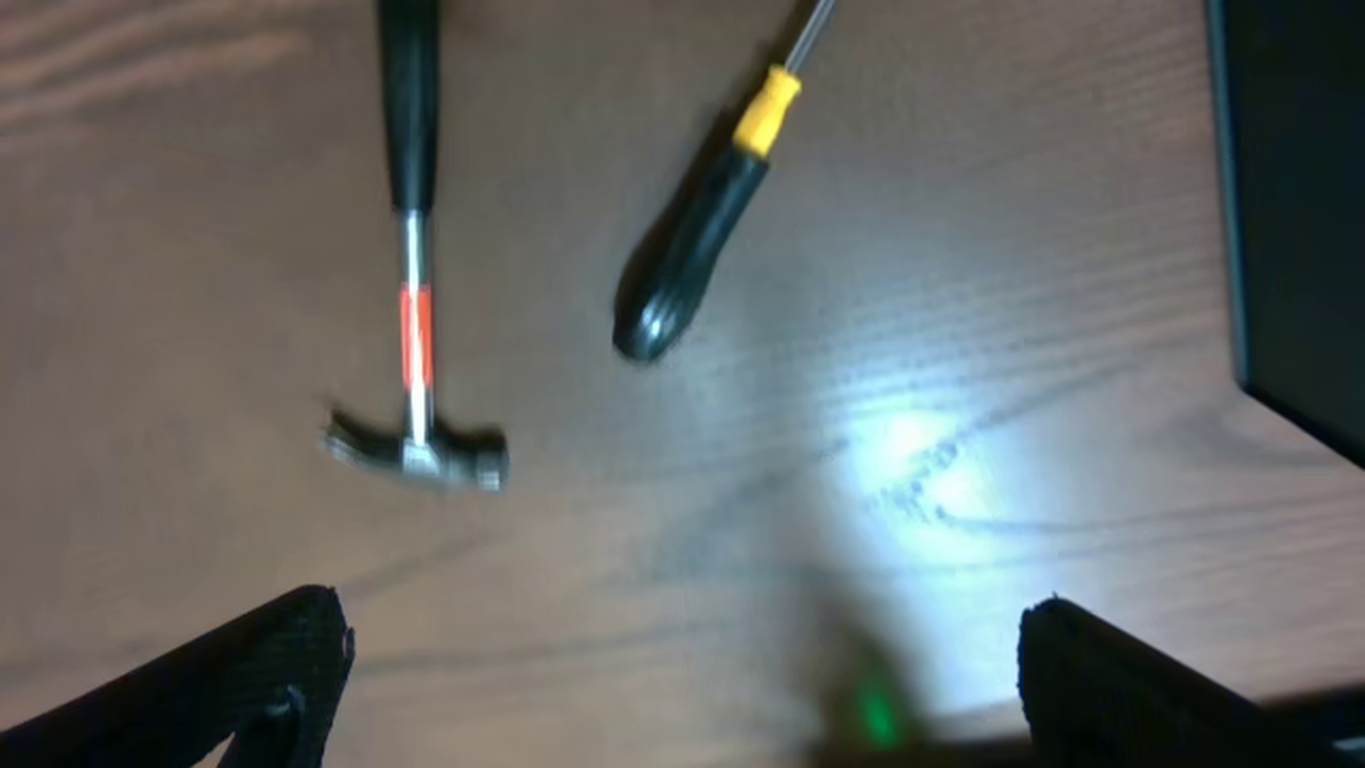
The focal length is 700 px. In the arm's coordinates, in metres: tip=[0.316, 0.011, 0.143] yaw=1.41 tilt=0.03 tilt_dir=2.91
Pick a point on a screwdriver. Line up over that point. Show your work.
Screwdriver: at (662, 297)
Where the gripper would land: (685, 311)
Gap right in the picture ~ -0.008 m
Gap up in the picture ~ 0.004 m
Picture right, in the arm's axes = (cos(yaw), sin(yaw)) = (cos(1.41), sin(1.41)) = (0.160, 0.987)
Picture up, in the arm's axes = (-sin(yaw), cos(yaw)) = (-0.987, 0.160)
Move = gap right * picture right + gap up * picture up = -0.008 * (0.160, 0.987) + 0.004 * (-0.987, 0.160) = (-0.005, -0.007) m
Target = tip + move = (0.316, 0.011) + (-0.005, -0.007) = (0.311, 0.004) m
Length of the move = sqrt((-0.005)**2 + (-0.007)**2) = 0.009 m
Already lined up (within 0.02 m)? 0.009 < 0.02, so yes
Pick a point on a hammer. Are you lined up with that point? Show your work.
Hammer: at (453, 459)
Where the gripper would land: (685, 311)
Gap right in the picture ~ -0.085 m
Gap up in the picture ~ -0.062 m
Picture right, in the arm's axes = (cos(yaw), sin(yaw)) = (cos(1.41), sin(1.41)) = (0.160, 0.987)
Picture up, in the arm's axes = (-sin(yaw), cos(yaw)) = (-0.987, 0.160)
Move = gap right * picture right + gap up * picture up = -0.085 * (0.160, 0.987) + (-0.062) * (-0.987, 0.160) = (0.048, -0.094) m
Target = tip + move = (0.316, 0.011) + (0.048, -0.094) = (0.364, -0.083) m
Length of the move = sqrt(0.048**2 + (-0.094)**2) = 0.106 m
Lined up (within 0.02 m)? 0.106 >= 0.02, so no
